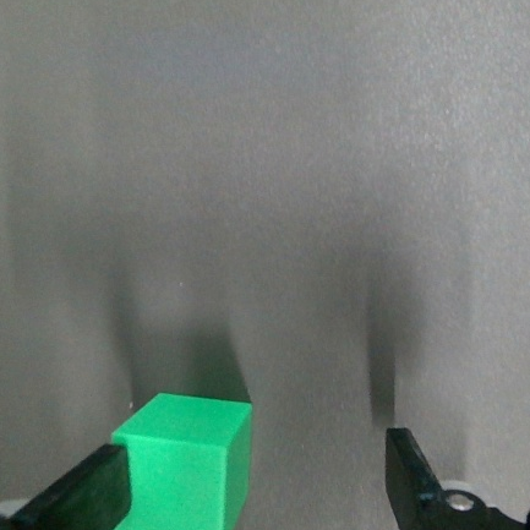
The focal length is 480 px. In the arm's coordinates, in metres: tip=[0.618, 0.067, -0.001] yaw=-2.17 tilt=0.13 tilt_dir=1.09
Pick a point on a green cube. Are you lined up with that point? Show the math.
Green cube: pixel (186, 473)
Going straight down, the gripper lands at: (258, 463)
Gap right in the picture ≈ -0.015 m
Gap up in the picture ≈ 0.010 m, after correcting for the viewing angle (in raw pixels, the point is below the landing spot)
Picture right, in the arm's axes = (cos(yaw), sin(yaw)) = (cos(-2.17), sin(-2.17)) = (-0.564, -0.826)
Picture up, in the arm's axes = (-sin(yaw), cos(yaw)) = (0.826, -0.564)
Move = gap right * picture right + gap up * picture up = -0.015 * (-0.564, -0.826) + 0.010 * (0.826, -0.564) = (0.017, 0.007) m
Goal = tip + move = (0.618, 0.067) + (0.017, 0.007) = (0.635, 0.074) m
Length of the move = sqrt(0.017^2 + 0.007^2) = 0.018 m
Lined up (within 0.02 m)? 0.018 < 0.02, so yes
